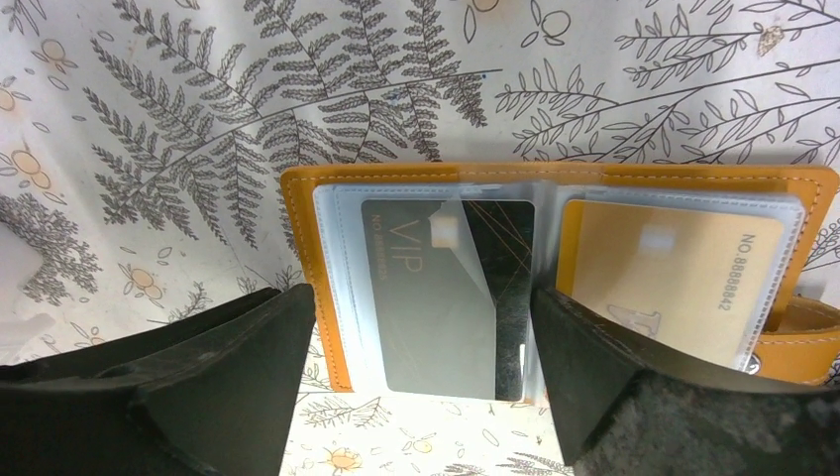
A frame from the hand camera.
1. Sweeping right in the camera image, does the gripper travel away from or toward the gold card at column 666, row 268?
Toward.
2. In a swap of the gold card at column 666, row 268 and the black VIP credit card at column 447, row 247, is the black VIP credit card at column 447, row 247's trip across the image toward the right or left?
Right.
